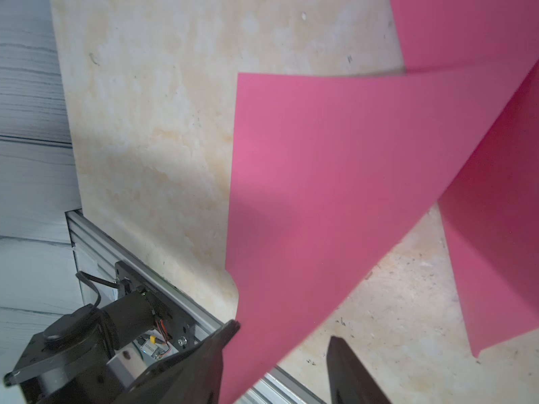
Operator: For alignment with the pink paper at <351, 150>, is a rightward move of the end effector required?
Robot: Yes.
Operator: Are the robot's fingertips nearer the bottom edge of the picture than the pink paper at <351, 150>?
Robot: Yes.
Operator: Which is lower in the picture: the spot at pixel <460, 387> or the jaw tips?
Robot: The spot at pixel <460, 387>.
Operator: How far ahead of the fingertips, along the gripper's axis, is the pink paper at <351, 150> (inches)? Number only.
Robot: 3.8
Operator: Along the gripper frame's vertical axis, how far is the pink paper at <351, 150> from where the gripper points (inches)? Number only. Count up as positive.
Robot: 2.1
